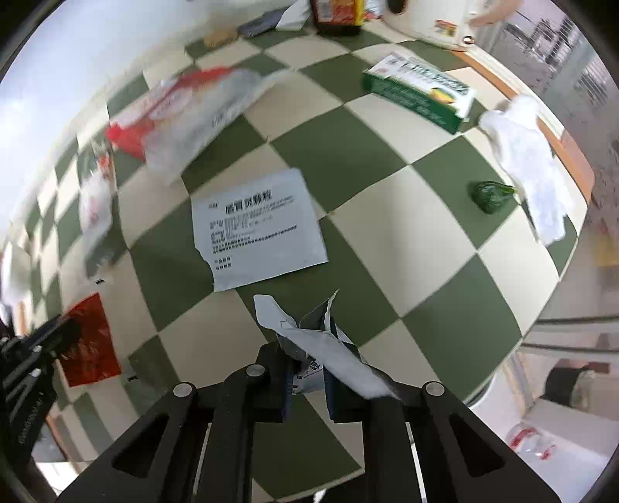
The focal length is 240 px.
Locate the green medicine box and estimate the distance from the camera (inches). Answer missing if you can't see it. [418, 93], 5.8 inches
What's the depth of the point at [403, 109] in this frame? 6.6 inches
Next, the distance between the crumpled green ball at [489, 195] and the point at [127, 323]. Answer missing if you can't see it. 12.4 inches
